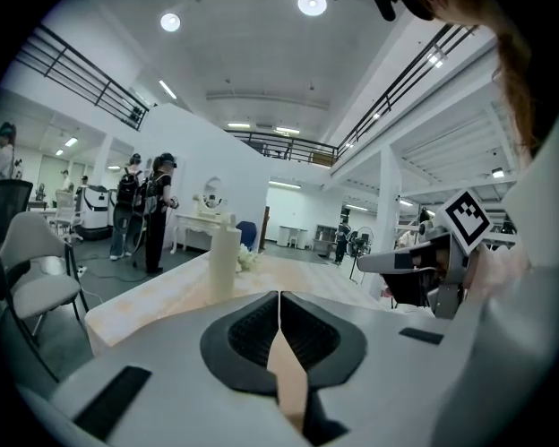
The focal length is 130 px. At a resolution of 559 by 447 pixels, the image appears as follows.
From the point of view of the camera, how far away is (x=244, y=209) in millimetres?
2503

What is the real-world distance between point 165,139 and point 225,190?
210.2 cm

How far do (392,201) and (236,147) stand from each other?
2878mm

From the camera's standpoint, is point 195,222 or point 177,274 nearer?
point 177,274

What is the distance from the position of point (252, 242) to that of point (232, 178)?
128.6 cm

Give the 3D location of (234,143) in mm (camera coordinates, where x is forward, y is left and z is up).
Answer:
(2469, 925, 1643)

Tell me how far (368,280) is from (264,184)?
240.4 cm

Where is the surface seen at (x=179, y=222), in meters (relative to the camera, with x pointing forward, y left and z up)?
(2.063, 1.757, 0.018)

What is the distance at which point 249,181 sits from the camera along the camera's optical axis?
2515mm

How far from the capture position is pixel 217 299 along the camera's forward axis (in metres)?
0.260

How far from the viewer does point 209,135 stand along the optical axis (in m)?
2.413

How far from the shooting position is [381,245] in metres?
1.562

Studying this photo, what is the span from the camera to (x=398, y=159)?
1514 millimetres

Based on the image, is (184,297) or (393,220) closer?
(184,297)

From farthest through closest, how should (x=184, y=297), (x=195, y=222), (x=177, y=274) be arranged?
(x=195, y=222), (x=177, y=274), (x=184, y=297)

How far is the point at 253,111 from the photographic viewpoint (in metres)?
5.454

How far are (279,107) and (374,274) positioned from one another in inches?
277.60

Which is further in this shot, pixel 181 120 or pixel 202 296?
pixel 181 120

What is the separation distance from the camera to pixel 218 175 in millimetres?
2445

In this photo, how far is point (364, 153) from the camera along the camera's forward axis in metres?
2.207

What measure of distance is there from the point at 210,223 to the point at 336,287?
2142 mm

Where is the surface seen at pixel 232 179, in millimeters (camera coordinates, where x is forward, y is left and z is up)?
(2476, 910, 855)

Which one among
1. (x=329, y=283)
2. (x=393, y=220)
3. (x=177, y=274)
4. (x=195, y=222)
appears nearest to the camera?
(x=177, y=274)
